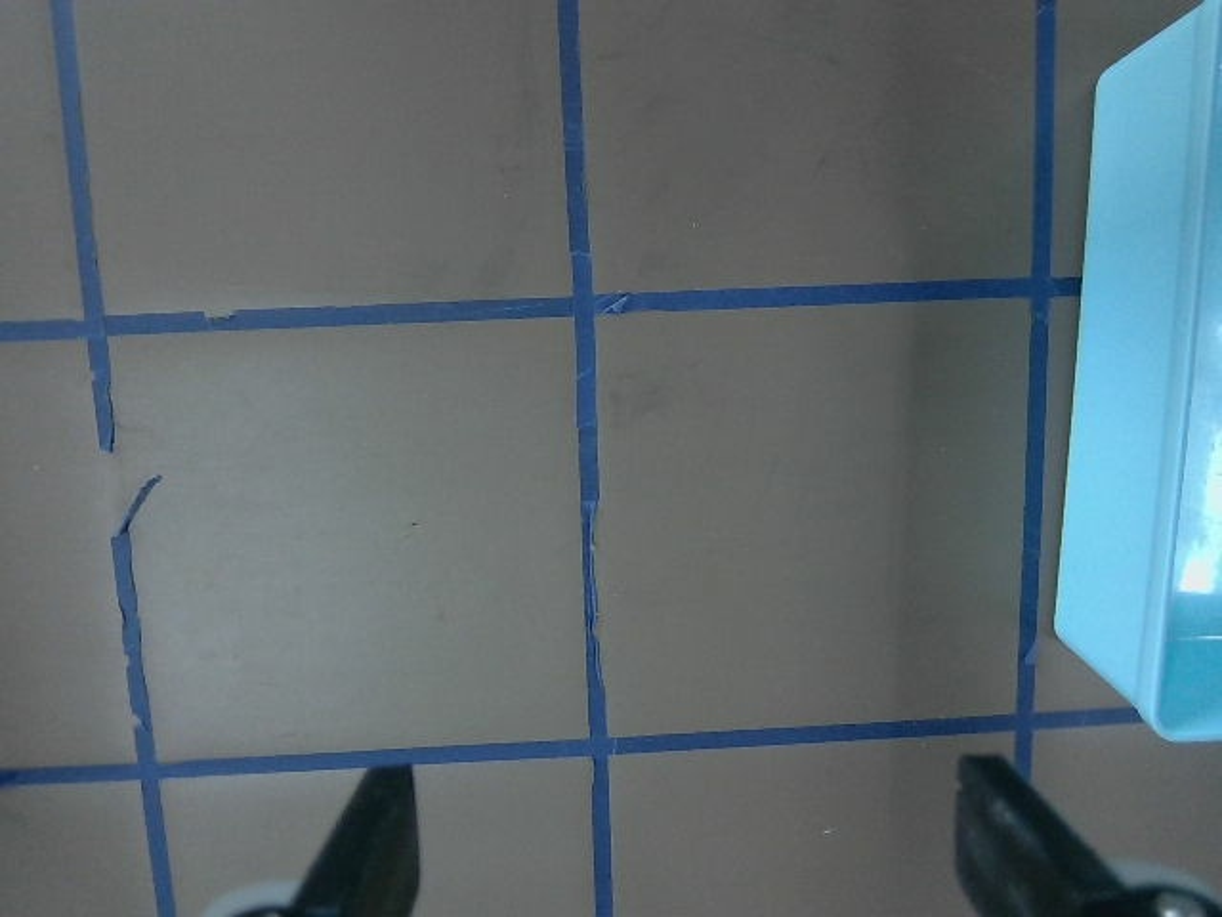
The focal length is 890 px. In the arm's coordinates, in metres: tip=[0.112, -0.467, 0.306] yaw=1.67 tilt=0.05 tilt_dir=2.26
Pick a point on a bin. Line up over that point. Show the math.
Bin: at (1117, 383)
Going straight down, the gripper lands at: (617, 518)
Offset right in the picture ≈ 0.239 m
Offset up in the picture ≈ 0.065 m
Picture right, in the arm's axes = (cos(yaw), sin(yaw)) = (cos(1.67), sin(1.67)) = (-0.099, 0.995)
Picture up, in the arm's axes = (-sin(yaw), cos(yaw)) = (-0.995, -0.099)
Move = offset right · picture right + offset up · picture up = 0.239 · (-0.099, 0.995) + 0.065 · (-0.995, -0.099) = (-0.088, 0.231) m
New position = tip + move = (0.112, -0.467) + (-0.088, 0.231) = (0.024, -0.236) m
Distance to move = √((-0.088)² + 0.231²) = 0.247 m
Already lined up (within 0.02 m)? 0.247 ≥ 0.02, so no
